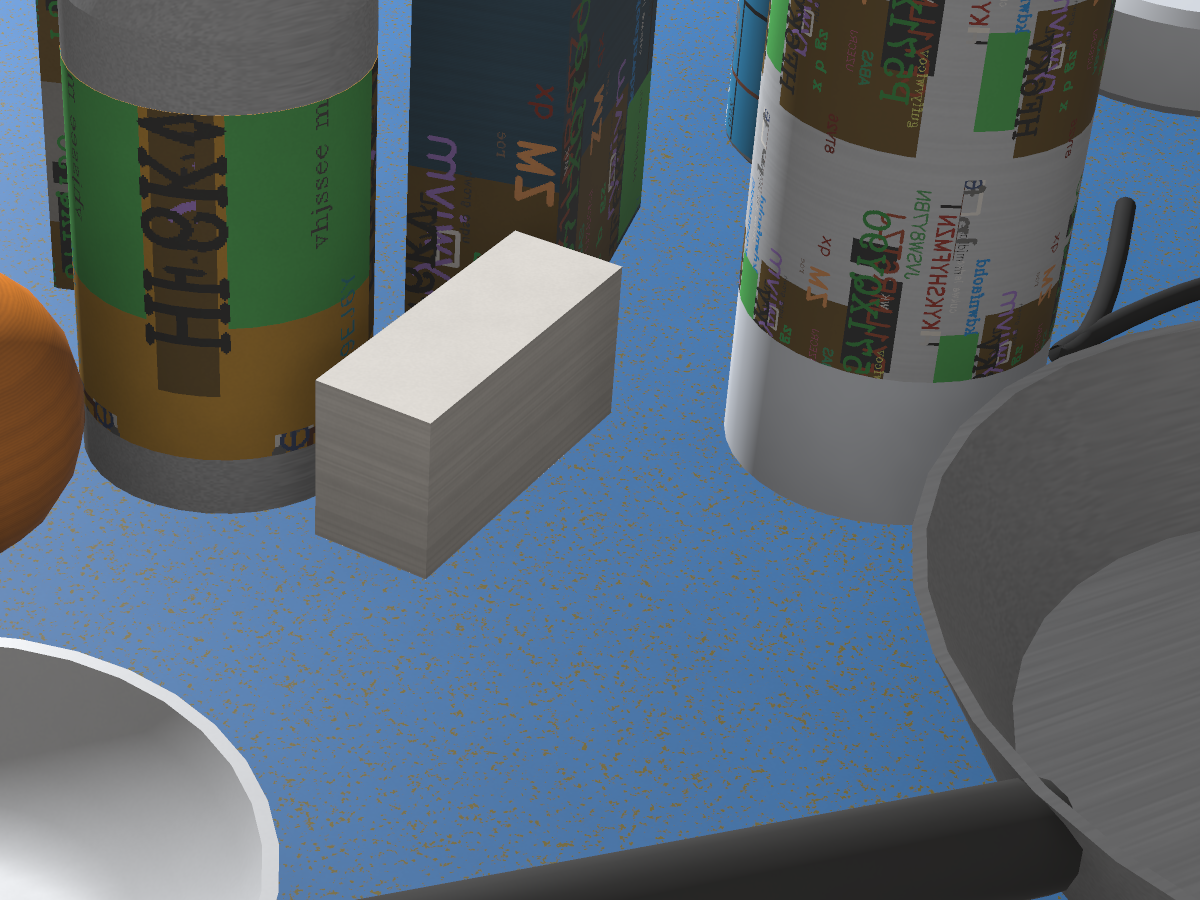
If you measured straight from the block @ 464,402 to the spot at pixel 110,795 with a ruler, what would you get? About 124 mm.
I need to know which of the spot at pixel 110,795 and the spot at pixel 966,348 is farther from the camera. The spot at pixel 966,348.
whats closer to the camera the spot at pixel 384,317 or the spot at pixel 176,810 The spot at pixel 176,810.
